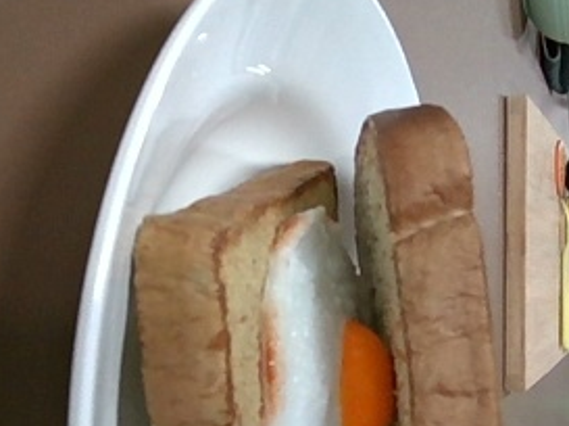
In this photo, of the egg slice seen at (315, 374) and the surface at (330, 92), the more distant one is the surface at (330, 92).
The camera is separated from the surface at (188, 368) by 15.0 cm.
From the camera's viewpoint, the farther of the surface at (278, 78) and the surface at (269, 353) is the surface at (278, 78).
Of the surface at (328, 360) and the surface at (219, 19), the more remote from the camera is the surface at (328, 360).
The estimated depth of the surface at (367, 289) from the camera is 21.8 cm.
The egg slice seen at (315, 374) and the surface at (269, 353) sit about 2.2 cm from each other.
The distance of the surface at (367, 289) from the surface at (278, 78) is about 6.2 cm.
